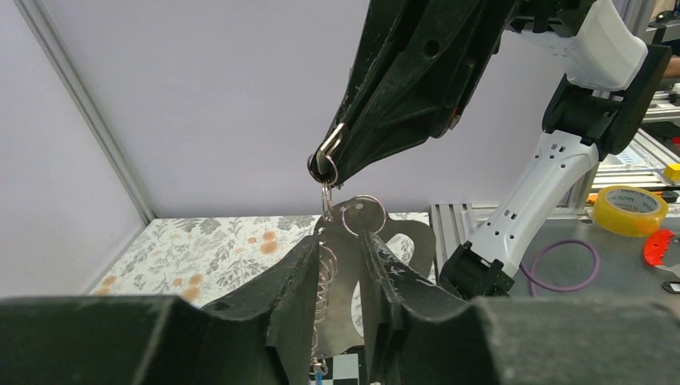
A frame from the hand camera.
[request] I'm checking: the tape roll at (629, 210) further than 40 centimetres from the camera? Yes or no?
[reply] Yes
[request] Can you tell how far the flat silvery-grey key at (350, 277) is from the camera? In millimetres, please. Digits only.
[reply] 182
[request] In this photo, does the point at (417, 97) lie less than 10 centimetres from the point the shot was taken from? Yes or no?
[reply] No
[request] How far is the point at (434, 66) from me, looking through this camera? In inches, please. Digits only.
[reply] 7
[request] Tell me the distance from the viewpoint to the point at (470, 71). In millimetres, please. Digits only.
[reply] 179
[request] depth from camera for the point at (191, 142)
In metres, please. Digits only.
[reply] 0.78
